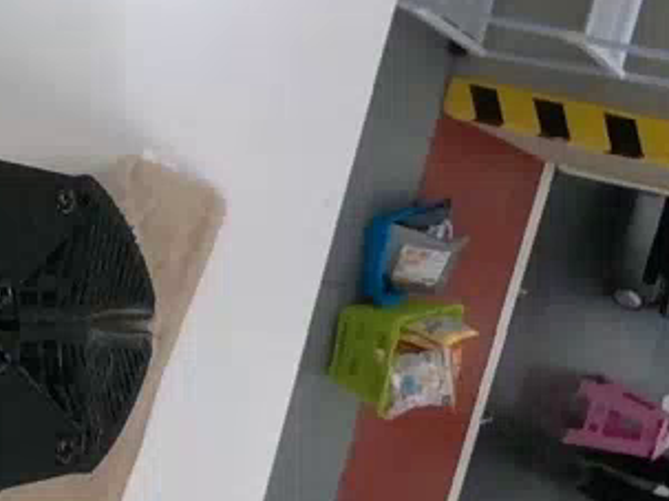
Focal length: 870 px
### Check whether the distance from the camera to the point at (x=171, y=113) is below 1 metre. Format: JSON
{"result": true}

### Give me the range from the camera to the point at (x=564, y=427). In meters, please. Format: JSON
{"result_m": 4.16}

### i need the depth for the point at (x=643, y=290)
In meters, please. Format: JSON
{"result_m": 4.08}

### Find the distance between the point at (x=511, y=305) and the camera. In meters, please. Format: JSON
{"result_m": 3.12}

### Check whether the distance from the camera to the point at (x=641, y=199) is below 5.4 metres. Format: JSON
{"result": true}

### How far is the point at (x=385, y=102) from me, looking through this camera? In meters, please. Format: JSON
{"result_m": 2.09}

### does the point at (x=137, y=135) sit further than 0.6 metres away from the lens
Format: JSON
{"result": false}

